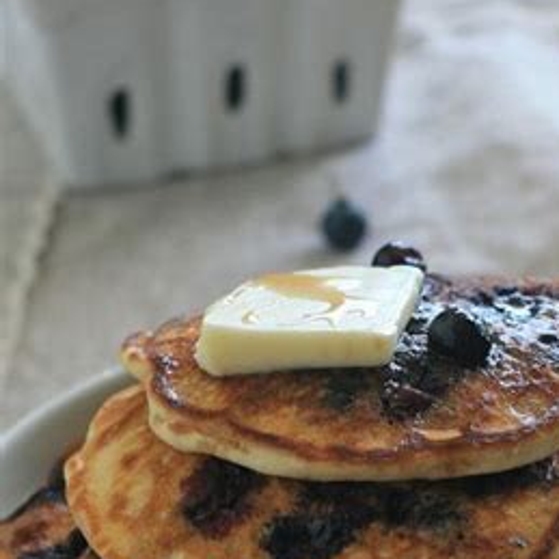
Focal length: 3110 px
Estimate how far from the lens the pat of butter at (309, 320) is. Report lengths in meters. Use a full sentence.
The pat of butter at (309, 320) has a depth from the camera of 0.575 meters.
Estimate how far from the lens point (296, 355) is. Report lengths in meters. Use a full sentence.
Point (296, 355) has a depth from the camera of 0.571 meters.
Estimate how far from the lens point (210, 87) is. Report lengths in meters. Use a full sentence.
Point (210, 87) has a depth from the camera of 0.820 meters.
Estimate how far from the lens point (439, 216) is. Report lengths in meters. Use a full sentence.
Point (439, 216) has a depth from the camera of 0.812 meters.
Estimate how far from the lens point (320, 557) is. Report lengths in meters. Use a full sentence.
Point (320, 557) has a depth from the camera of 0.555 meters.
